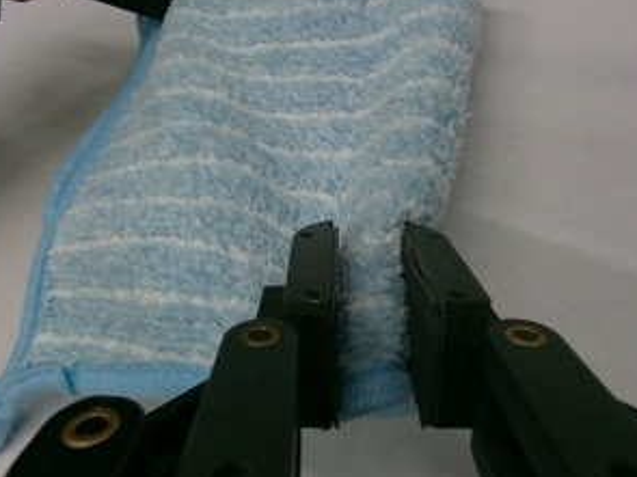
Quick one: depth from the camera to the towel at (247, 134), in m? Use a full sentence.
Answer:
The distance from the camera to the towel at (247, 134) is 0.151 meters.
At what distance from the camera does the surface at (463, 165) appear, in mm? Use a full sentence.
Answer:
The camera is separated from the surface at (463, 165) by 134 millimeters.
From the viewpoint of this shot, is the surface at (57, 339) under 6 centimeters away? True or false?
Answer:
false
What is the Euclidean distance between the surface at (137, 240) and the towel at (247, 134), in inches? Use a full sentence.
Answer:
The distance from the surface at (137, 240) to the towel at (247, 134) is 1.9 inches.
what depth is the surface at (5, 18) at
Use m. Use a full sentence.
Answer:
In camera coordinates, the surface at (5, 18) has a depth of 0.309 meters.
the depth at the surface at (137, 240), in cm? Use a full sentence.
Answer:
From the lens, the surface at (137, 240) is about 13.9 centimeters away.
